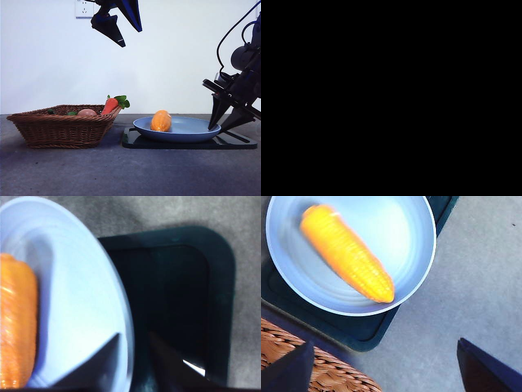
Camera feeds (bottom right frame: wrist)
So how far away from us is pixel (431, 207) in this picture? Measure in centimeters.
about 37.6 centimeters

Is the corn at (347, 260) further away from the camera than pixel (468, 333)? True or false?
false

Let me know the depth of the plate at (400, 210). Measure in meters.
about 0.360 meters

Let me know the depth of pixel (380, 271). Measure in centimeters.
about 31.9 centimeters

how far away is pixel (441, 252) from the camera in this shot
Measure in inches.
about 14.8 inches

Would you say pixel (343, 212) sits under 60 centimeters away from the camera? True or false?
true

